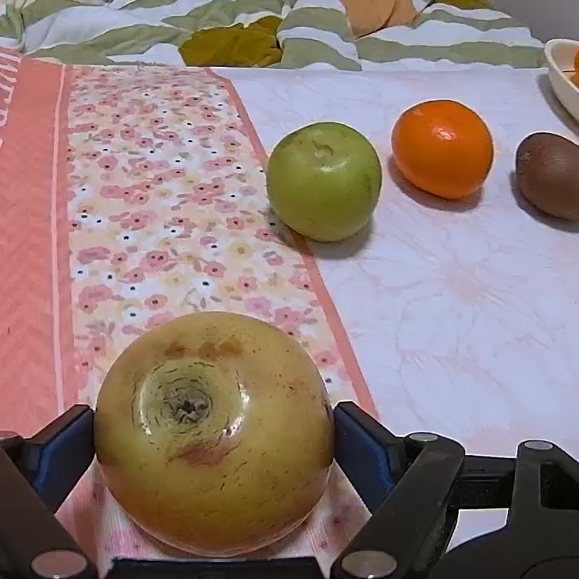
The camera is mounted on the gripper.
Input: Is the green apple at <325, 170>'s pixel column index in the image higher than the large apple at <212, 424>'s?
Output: Yes
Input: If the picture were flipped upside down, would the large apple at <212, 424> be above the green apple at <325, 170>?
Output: Yes
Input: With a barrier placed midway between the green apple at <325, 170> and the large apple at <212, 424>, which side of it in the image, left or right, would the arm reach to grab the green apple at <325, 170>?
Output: Right
